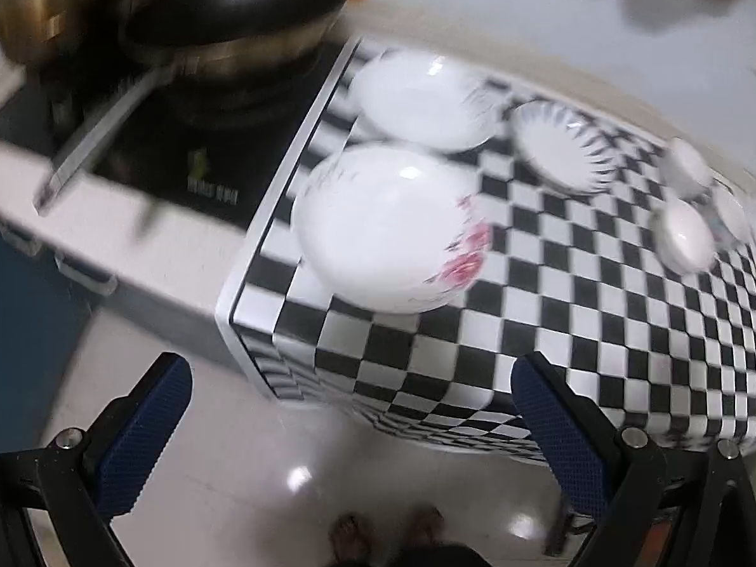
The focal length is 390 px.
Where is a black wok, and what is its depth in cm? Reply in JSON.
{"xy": [233, 6], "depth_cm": 49.9}
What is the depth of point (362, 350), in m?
0.351
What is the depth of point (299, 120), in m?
0.484
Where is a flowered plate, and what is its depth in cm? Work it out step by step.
Position in the image: (389, 226)
Edges: (297, 195), (483, 263)
Size in pixels = √((483 − 297)² + (263 − 195)²) = 198 px
Real size ≈ 21.1 cm
Distance from the camera = focal length × real size / size in pixels = 390 × 21.1 / 198 = 41.6 cm
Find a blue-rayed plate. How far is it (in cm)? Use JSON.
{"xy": [563, 145], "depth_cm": 52.1}
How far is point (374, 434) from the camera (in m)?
0.981
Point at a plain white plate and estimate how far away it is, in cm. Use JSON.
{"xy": [421, 98], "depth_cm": 54.0}
